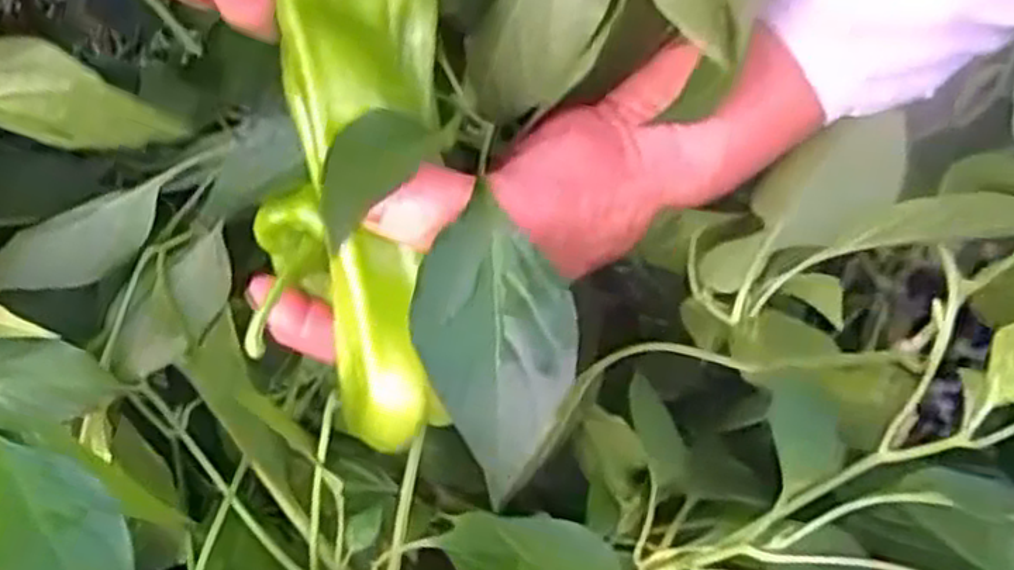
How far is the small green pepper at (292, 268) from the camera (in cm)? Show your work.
Edge pixels: (274, 197), (260, 358)
Physical span ≈ 5.2 cm
Span in pixels = √((274 - 260)² + (358 - 197)²) = 162 px
Focal length ≈ 970 px
Depth = focal length × physical span / span in pixels = 970 × 5.2 / 162 = 31.1 cm
